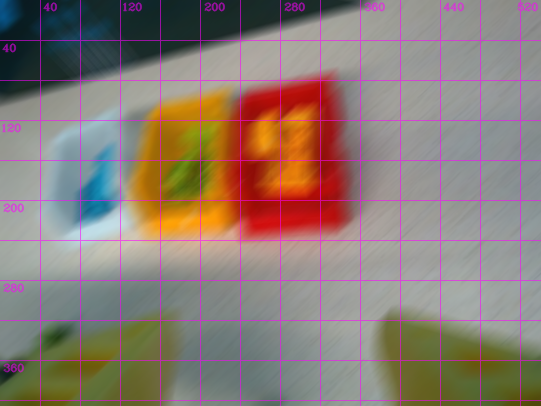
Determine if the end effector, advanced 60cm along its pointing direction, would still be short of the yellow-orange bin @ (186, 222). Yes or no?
no
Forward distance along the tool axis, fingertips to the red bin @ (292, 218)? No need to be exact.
26cm
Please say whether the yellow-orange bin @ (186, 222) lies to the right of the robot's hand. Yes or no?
no
